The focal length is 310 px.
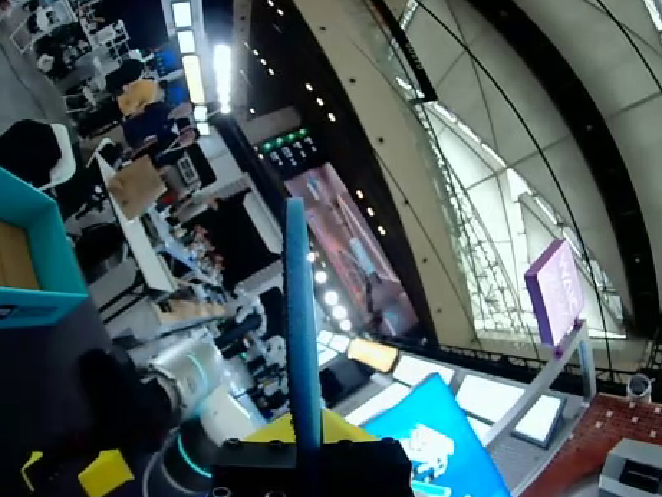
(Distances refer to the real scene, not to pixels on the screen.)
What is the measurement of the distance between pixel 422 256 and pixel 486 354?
2.482 metres

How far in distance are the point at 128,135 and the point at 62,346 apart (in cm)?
324.1

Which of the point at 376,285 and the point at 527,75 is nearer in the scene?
the point at 527,75

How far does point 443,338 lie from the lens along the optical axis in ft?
21.111

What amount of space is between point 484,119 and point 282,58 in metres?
4.713

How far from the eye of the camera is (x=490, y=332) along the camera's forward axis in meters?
5.400

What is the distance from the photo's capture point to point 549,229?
4694 mm

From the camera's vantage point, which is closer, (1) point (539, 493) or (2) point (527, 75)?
(1) point (539, 493)

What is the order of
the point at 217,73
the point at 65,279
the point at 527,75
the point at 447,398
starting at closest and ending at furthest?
the point at 65,279, the point at 447,398, the point at 527,75, the point at 217,73

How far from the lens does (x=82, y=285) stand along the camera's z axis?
552 mm

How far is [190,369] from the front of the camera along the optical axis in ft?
1.148

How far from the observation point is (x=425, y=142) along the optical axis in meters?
6.367

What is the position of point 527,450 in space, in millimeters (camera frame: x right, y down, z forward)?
(1787, 1671, 1809)

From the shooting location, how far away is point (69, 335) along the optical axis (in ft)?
1.832

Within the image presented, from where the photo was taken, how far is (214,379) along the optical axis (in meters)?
0.404

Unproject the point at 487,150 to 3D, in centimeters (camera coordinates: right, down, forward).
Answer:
(317.5, -210.5, 541.6)

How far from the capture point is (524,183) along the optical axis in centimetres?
494.1

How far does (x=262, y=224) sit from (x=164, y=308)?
4.157 m

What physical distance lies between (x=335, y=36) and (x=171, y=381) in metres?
7.481

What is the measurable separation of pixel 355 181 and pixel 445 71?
3.388m

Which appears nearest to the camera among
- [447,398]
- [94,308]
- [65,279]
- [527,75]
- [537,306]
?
[65,279]

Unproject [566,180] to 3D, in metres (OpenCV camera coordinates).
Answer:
(4.463, -1.493, 4.417)

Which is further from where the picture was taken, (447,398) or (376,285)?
(376,285)
